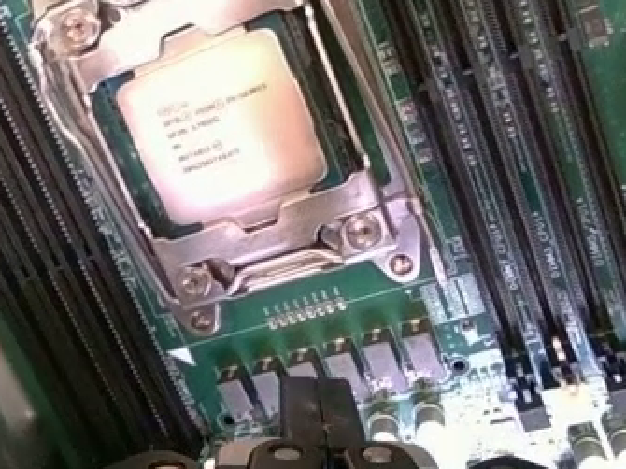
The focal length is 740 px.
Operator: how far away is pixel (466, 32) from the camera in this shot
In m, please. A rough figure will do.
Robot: 0.16m
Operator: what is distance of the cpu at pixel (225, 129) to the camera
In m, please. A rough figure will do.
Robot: 0.17m
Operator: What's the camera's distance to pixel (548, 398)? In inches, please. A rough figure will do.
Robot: 7in
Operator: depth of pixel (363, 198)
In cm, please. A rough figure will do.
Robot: 18cm
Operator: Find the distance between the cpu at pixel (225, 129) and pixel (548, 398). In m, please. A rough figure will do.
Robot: 0.10m
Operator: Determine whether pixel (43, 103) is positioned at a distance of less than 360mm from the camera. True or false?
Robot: true
